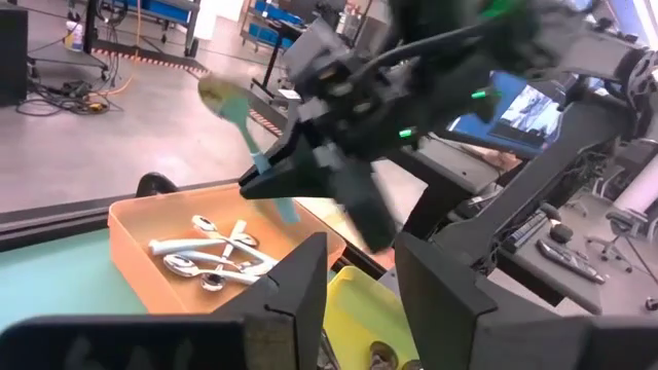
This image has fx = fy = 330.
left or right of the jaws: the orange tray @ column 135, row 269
left
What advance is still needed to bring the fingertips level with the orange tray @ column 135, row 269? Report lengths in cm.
19.6 centimetres
